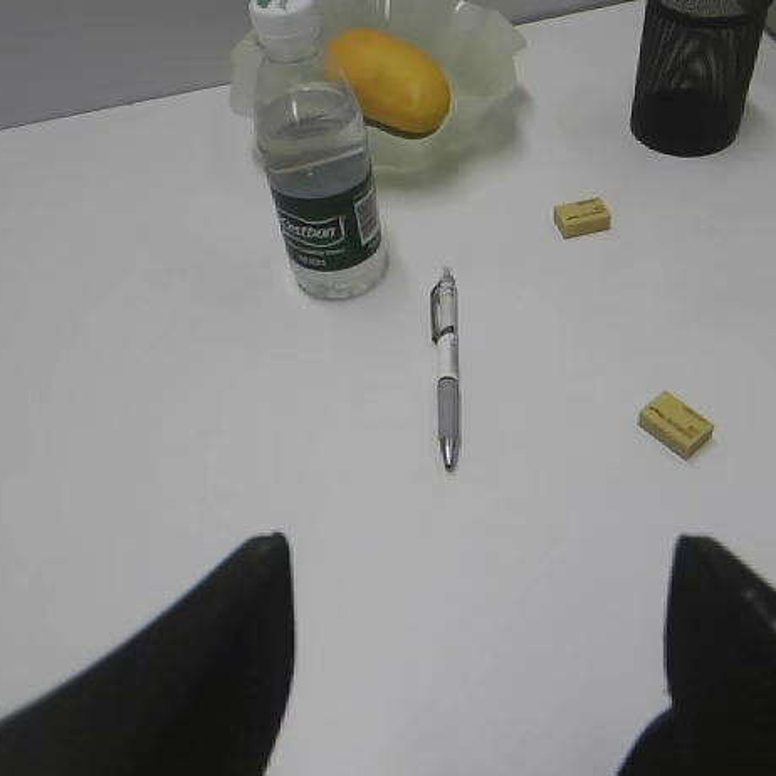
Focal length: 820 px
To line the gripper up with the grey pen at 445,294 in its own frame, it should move 0.013 meters to the left and 0.061 meters down.
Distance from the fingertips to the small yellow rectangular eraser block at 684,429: 0.320 meters.
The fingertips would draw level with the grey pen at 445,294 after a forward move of 0.377 meters.
